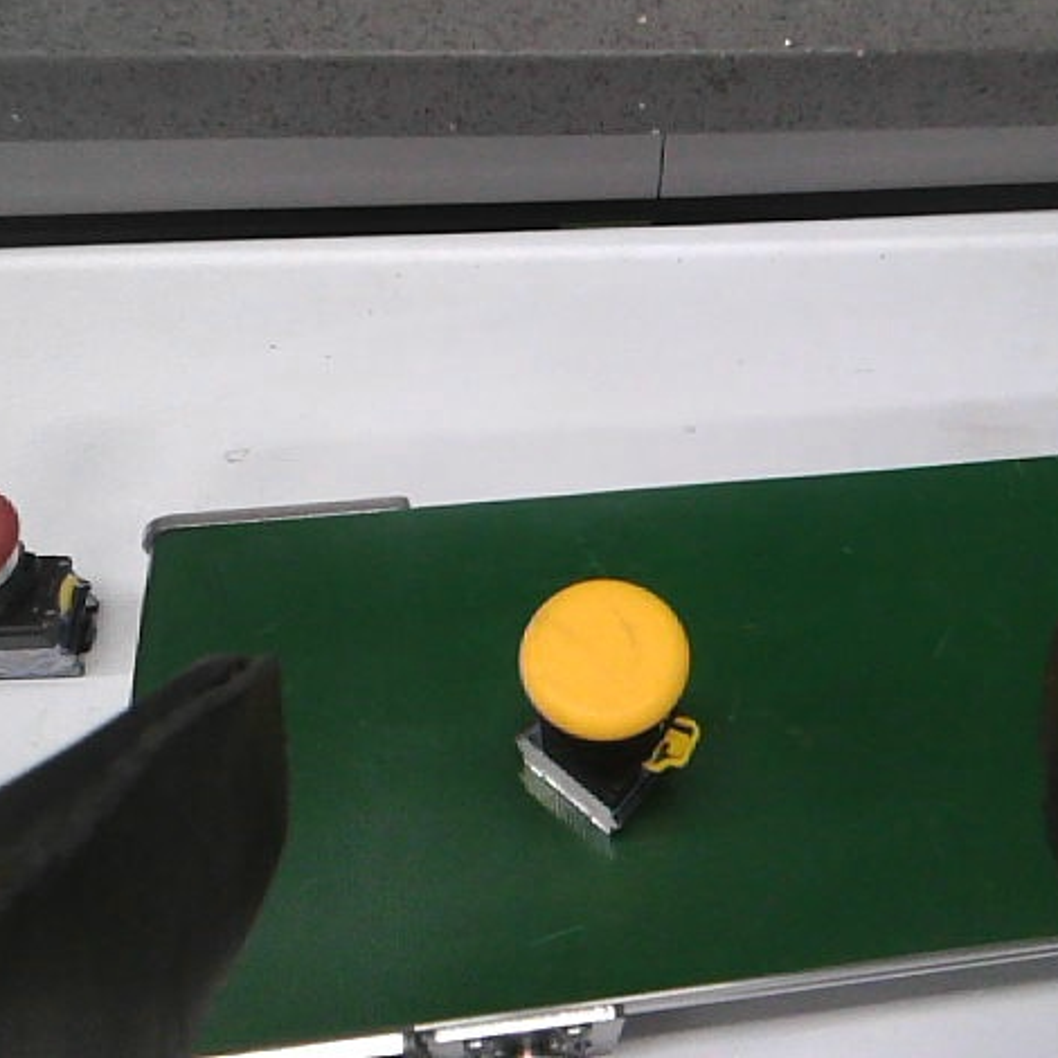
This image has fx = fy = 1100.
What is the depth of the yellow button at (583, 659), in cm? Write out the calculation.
Actual size: about 4.0 cm
Endpoints: (521, 659), (687, 659)
Apparent size = 687 - 521 = 166 px
Distance = focal length * actual size / apparent size = 1100 * 4.0 / 166 = 26.5 cm
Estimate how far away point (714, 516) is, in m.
0.35
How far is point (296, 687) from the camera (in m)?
0.31
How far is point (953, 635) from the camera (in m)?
0.33
